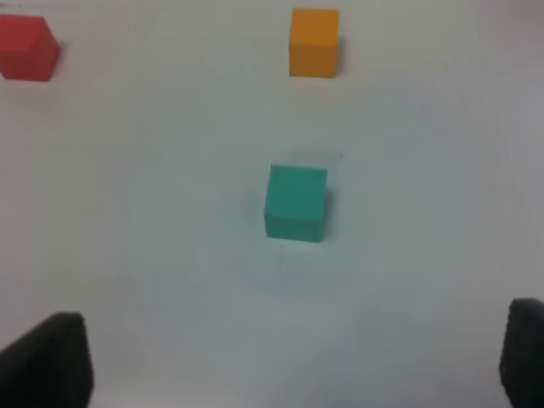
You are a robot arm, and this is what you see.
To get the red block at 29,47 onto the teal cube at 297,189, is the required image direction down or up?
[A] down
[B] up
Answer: [A]
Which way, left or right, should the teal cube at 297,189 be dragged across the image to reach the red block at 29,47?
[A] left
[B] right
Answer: [A]
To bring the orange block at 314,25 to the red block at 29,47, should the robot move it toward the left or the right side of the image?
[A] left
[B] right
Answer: [A]
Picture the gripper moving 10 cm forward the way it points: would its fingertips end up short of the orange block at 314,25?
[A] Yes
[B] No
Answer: [A]
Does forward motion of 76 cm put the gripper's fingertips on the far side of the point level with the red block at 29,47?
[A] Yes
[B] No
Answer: [A]
